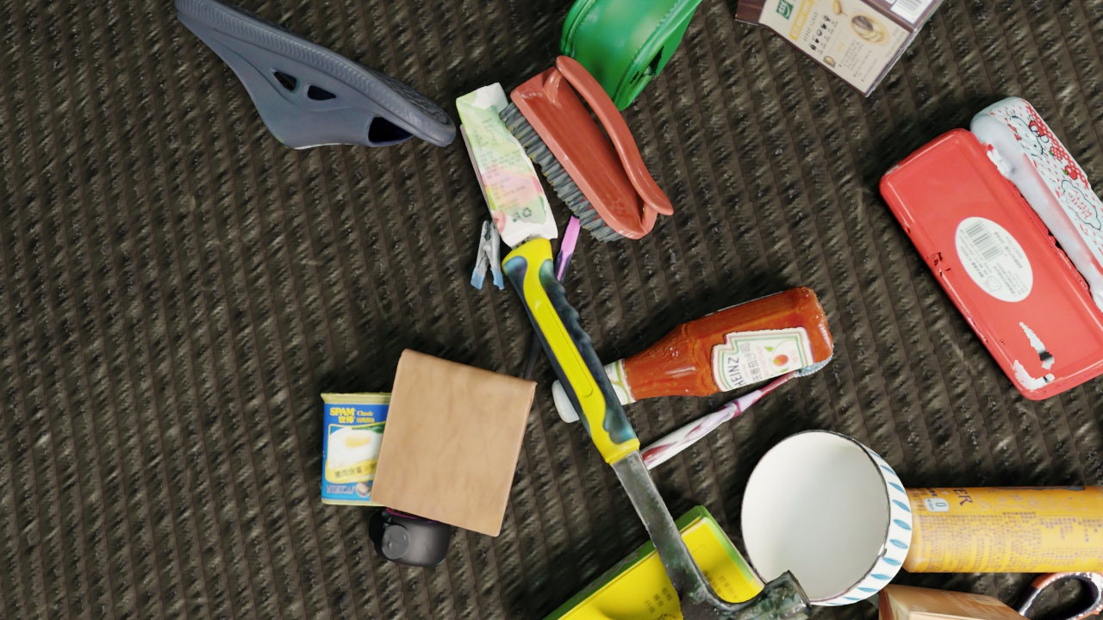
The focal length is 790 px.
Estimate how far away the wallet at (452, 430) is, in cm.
56.8
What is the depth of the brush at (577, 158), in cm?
59.6
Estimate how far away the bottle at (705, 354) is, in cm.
59.1
